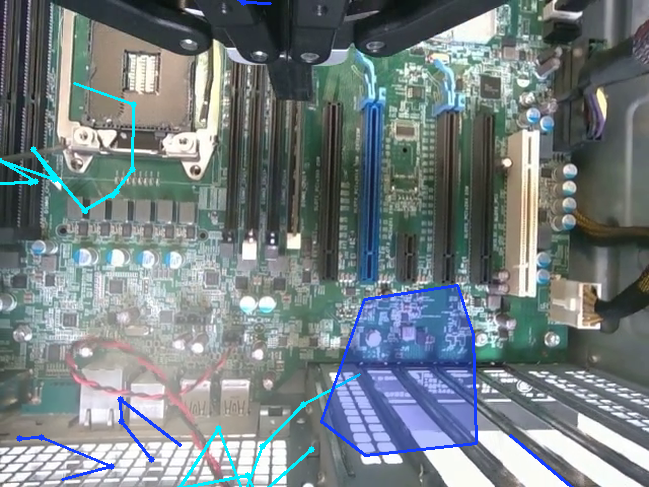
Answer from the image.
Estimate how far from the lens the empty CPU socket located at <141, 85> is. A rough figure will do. 20 centimeters
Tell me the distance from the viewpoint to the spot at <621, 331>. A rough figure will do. 20 centimeters
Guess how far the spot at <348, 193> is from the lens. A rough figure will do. 21 centimeters
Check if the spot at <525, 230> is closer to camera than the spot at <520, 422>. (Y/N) N
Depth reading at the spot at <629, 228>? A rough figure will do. 19 centimeters
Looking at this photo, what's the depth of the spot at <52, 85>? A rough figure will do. 19 centimeters
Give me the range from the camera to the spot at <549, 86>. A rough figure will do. 22 centimeters
